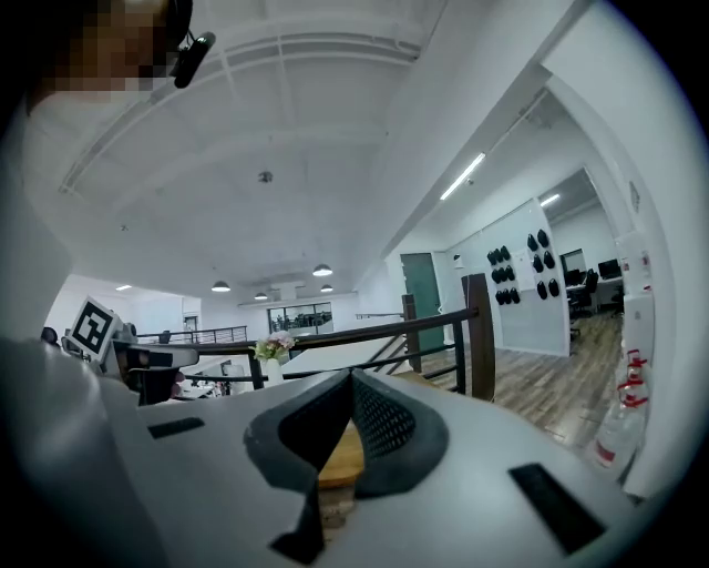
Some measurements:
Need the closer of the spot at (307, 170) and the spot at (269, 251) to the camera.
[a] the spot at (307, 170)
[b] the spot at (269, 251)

a

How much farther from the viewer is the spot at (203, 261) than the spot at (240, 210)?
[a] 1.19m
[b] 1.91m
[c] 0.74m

a

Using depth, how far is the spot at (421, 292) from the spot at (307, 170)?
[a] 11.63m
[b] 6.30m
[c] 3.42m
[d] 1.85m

c

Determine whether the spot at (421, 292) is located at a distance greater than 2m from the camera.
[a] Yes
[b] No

a

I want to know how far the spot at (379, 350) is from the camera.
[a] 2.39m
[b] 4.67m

a

